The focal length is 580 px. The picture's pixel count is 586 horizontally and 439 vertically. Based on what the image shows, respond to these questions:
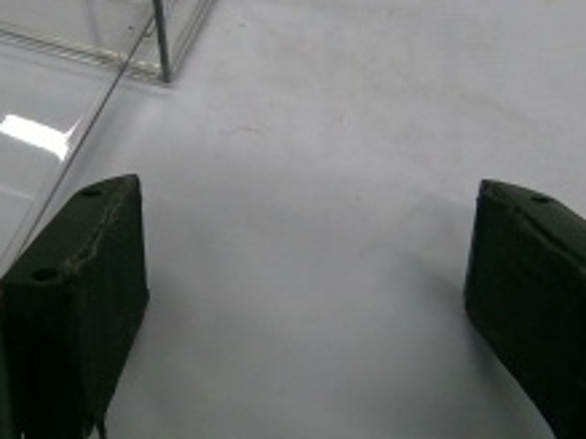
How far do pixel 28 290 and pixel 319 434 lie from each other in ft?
0.19

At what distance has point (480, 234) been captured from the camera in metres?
0.09

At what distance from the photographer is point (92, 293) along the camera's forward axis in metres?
0.07

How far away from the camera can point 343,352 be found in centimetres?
10.7

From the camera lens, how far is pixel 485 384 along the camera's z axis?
4.19 inches

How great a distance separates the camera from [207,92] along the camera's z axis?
13.2cm

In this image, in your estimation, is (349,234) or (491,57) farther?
(491,57)

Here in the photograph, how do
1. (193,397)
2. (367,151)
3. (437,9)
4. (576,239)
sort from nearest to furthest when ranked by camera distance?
(576,239) < (193,397) < (367,151) < (437,9)

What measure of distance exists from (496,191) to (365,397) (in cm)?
4.2

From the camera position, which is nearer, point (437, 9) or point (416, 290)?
point (416, 290)

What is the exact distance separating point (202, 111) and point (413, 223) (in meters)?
0.05

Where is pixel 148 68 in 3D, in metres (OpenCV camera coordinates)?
(-0.034, -0.035, 0.133)

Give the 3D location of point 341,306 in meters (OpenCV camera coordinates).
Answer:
(0.009, 0.016, 0.111)

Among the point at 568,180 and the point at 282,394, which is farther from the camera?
the point at 568,180

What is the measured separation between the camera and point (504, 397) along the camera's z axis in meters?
0.11

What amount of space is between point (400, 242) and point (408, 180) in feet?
0.05

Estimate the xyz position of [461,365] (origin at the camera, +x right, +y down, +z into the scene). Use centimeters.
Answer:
(3.0, 2.6, 10.8)

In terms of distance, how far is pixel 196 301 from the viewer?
0.356 feet

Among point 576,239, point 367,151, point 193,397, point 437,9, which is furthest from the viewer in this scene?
point 437,9

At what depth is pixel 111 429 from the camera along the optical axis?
0.10m

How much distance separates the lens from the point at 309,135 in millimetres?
128

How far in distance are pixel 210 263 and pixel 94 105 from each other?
0.05 meters

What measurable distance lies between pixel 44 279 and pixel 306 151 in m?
0.07
